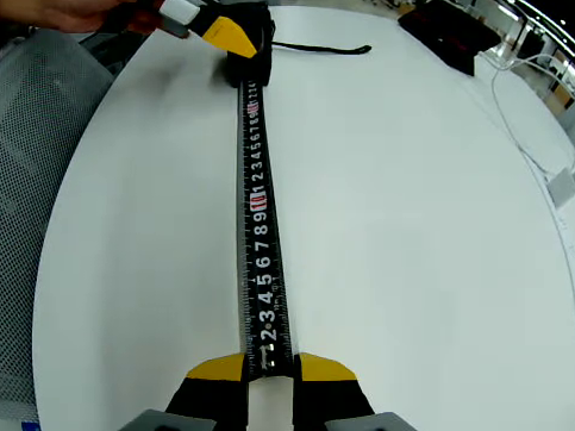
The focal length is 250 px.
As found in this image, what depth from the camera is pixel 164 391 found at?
0.108 metres

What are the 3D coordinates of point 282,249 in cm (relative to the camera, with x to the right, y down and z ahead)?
(-0.3, 2.1, 15.5)

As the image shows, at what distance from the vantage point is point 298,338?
0.427 feet

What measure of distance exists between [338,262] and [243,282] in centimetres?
6.0

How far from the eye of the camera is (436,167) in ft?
0.653

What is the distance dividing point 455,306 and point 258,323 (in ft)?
0.450

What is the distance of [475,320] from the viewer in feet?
0.447

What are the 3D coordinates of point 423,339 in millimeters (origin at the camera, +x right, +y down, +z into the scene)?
(89, 78, 131)

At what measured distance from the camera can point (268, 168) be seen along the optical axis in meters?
0.174

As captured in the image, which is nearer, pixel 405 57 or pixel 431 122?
pixel 431 122

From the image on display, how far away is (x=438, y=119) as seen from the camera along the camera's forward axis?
0.236m

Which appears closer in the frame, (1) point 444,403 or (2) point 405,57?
(1) point 444,403

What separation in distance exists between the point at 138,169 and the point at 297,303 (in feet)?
0.528

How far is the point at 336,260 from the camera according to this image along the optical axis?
0.154m

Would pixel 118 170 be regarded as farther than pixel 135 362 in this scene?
Yes

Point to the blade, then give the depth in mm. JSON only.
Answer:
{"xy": [258, 213], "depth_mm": 155}

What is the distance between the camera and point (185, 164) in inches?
7.18

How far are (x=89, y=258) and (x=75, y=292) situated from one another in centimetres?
2.8
